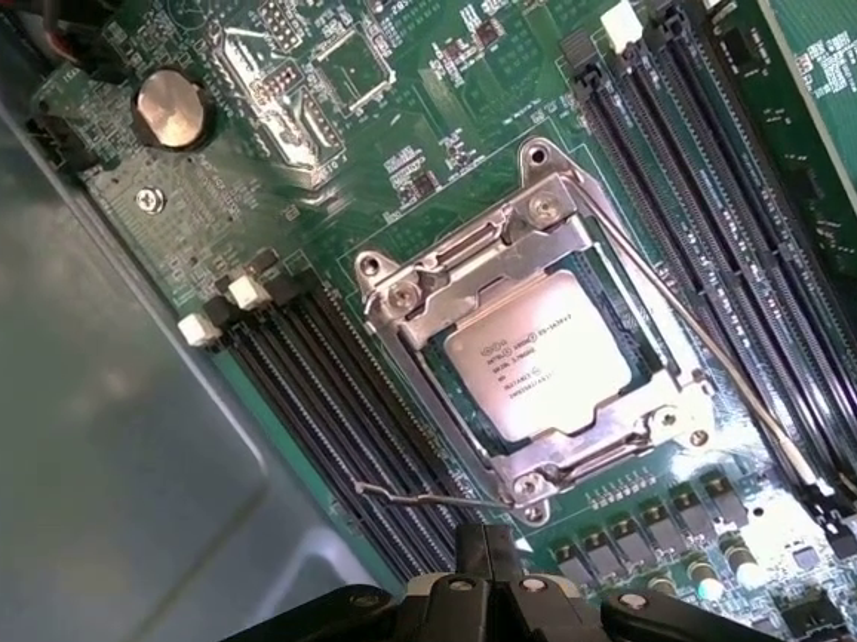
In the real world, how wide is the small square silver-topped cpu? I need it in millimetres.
Looks like 42 millimeters.
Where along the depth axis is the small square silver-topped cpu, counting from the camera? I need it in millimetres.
Roughly 166 millimeters.
